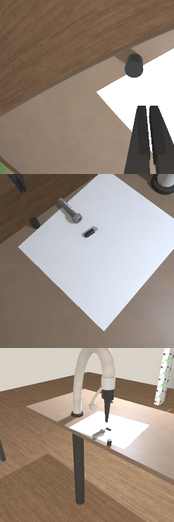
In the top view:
More than 24 in between the camera and the point at column 87, row 8? True or false?
=> true
Distance of the point at column 79, row 76 from the lens (inches)? No need to be exact. Tell me briefly.
=> Somewhere near 11 in.
Estimate depth: the point at column 16, row 49. Give it in inches. No need to be exact. Tell me briefly.
=> Its depth is about 58 in.
Tell me how far into the scene the cap at column 134, row 65 sits, measured from the camera. Give it in inches. No need to be exact. Tell me briefly.
=> 8 in, roughly.
Roughly how far is the point at column 79, row 76 from the cap at column 134, row 65 in the actual scene (inches)? No need to be exact. Tell me briefly.
=> 4 in or so.
What is the distance between the camera and the point at column 131, row 113 (inches)? No need to be exact. Tell me briefly.
=> Around 11 in.
